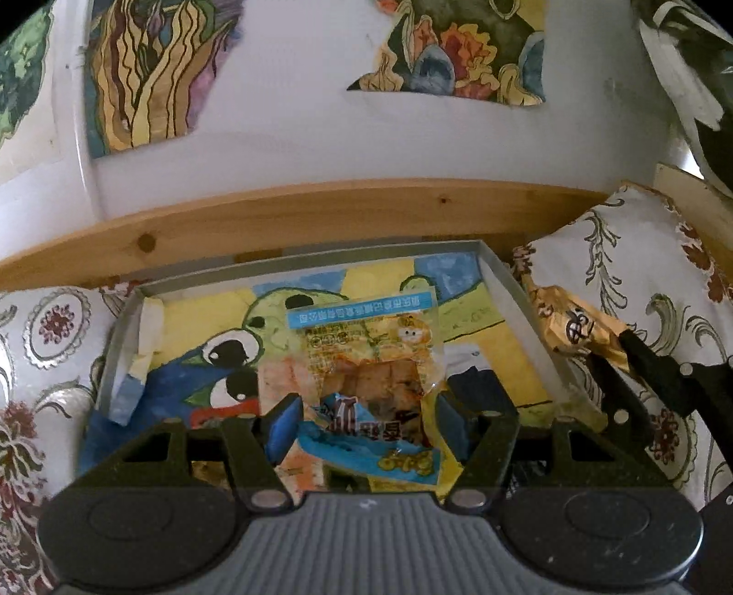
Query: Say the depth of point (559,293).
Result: 14.9 cm
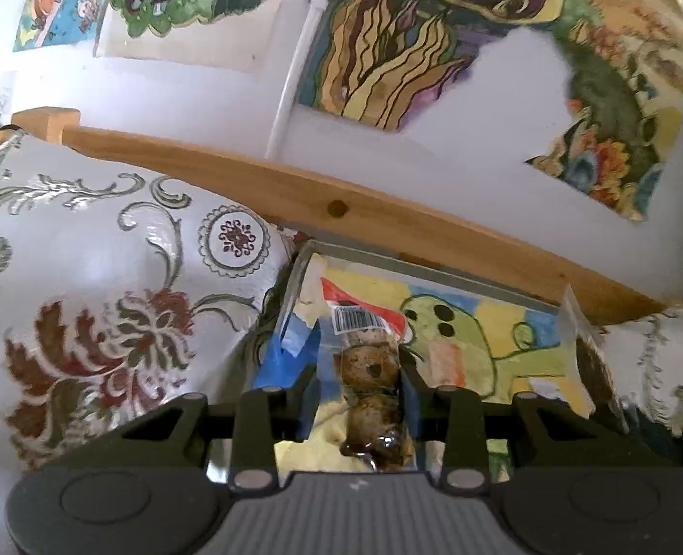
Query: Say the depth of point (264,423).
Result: 8.2 cm
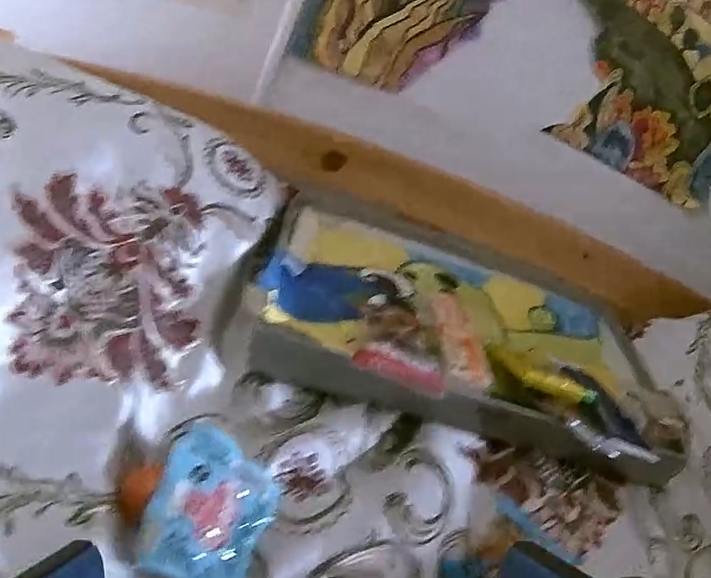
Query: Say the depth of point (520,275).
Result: 63.9 cm
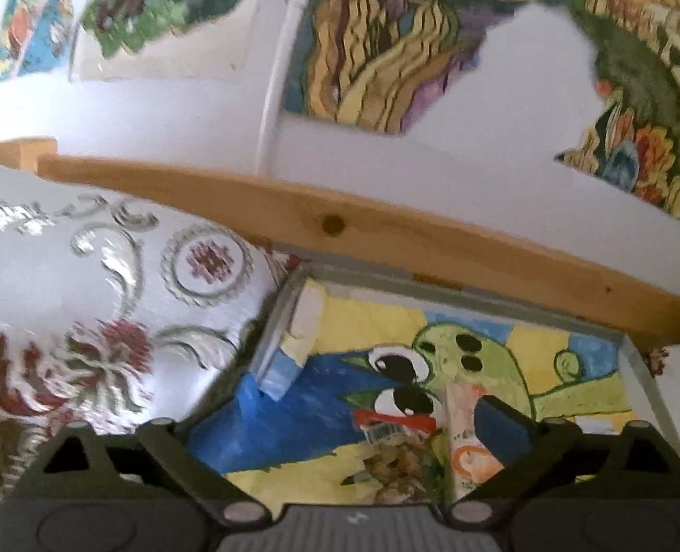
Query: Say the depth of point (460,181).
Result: 37.7 cm
